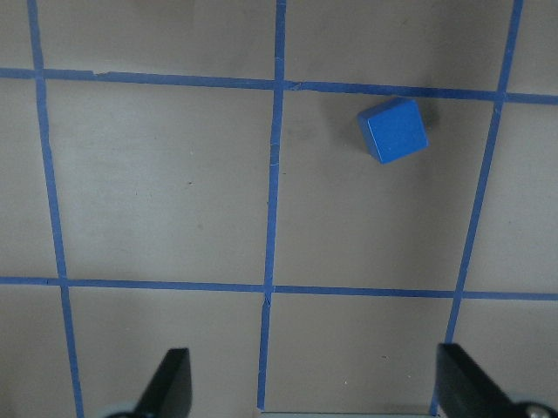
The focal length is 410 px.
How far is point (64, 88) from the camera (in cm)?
41.6
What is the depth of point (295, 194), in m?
0.458
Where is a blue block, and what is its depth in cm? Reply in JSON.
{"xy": [392, 126], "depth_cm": 38.7}
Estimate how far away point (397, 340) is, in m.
0.522
